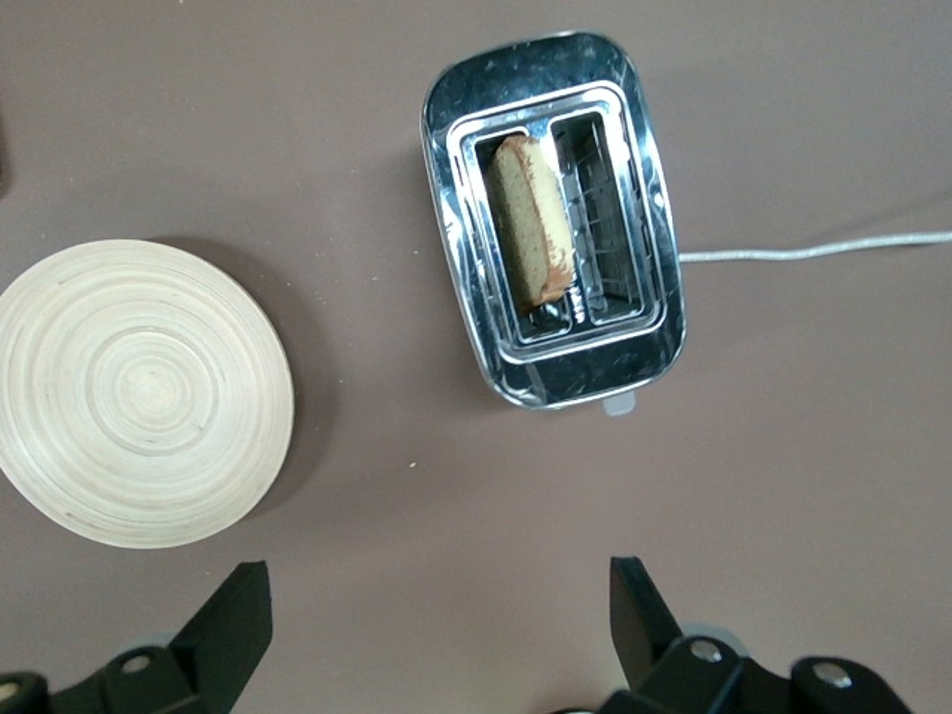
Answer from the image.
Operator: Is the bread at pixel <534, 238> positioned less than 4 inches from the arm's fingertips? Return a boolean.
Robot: false
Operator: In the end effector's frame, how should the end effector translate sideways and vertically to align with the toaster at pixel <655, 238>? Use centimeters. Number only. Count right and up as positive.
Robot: [13.4, 11.5]
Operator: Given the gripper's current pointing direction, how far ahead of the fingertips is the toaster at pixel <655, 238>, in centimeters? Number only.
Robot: 24.5
